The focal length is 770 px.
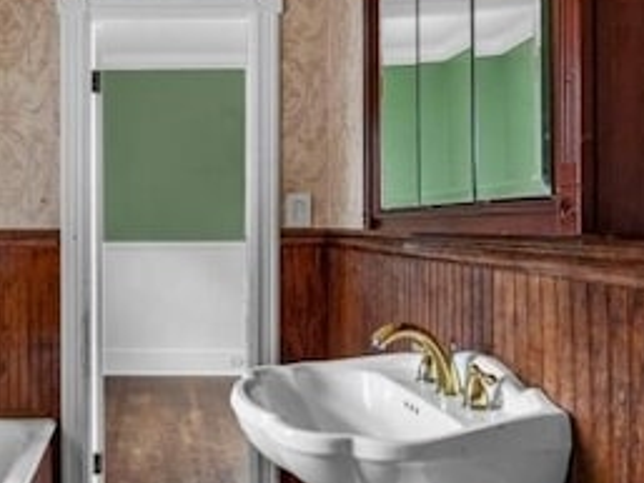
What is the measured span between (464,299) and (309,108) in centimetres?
132

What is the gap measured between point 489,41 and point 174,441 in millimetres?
3033

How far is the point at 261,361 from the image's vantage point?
9.31ft

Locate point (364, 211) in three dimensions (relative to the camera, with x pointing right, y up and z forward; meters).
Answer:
(0.11, 0.09, 2.38)

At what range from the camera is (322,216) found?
2.90 m

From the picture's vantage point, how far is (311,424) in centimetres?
173

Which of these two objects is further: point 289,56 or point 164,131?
point 164,131

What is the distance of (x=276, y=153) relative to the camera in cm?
283

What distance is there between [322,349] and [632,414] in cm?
178

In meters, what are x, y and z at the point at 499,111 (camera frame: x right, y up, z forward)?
(0.30, 0.24, 1.49)

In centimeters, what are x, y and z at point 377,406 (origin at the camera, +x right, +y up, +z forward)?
(10, -35, 174)

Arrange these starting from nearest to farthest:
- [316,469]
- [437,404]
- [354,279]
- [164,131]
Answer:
1. [316,469]
2. [437,404]
3. [354,279]
4. [164,131]

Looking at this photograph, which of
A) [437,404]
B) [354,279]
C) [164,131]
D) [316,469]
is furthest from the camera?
[164,131]

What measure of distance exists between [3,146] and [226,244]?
114 inches

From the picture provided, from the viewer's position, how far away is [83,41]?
2662 millimetres

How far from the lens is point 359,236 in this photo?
257 cm

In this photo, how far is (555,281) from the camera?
1382mm

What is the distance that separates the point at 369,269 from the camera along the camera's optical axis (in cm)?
246

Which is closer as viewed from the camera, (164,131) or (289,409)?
(289,409)

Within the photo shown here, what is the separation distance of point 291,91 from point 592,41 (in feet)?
5.87

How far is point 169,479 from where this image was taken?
11.2 feet

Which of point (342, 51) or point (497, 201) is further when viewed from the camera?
point (342, 51)

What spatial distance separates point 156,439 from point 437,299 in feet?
8.31
